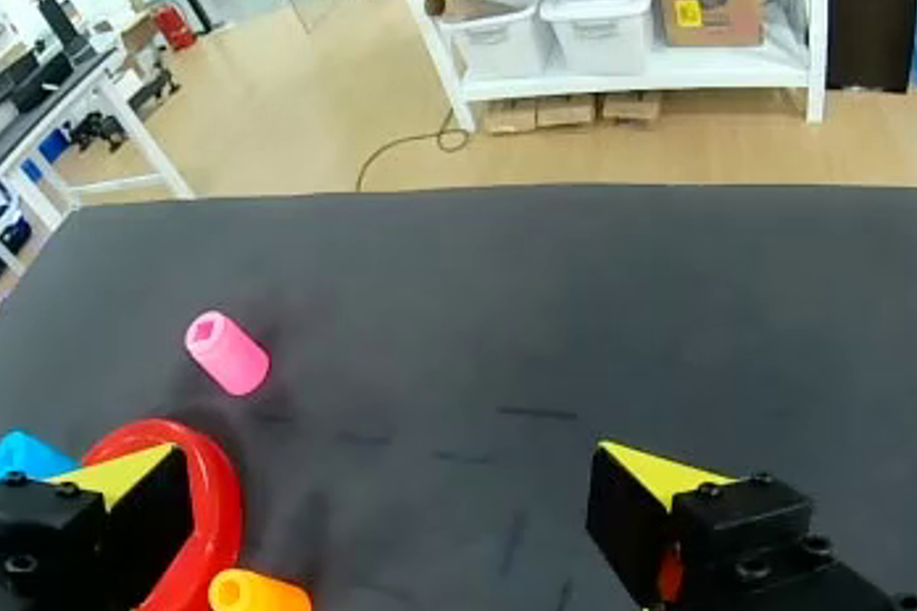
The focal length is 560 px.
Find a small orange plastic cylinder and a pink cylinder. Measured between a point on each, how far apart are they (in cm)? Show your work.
Small orange plastic cylinder: pixel (249, 599), depth: about 22.2 cm
Pink cylinder: pixel (214, 341), depth: about 35.4 cm
Offset across the image: about 12.0 cm
Depth offset = 35.4 - 22.2 = 13.2 cm
Distance = sqrt(offset across the image^2 + depth offset^2) = sqrt(12.0^2 + 13.2^2) = 17.8 cm
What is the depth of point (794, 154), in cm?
119.1
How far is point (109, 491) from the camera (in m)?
0.078
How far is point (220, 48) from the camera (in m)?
3.575
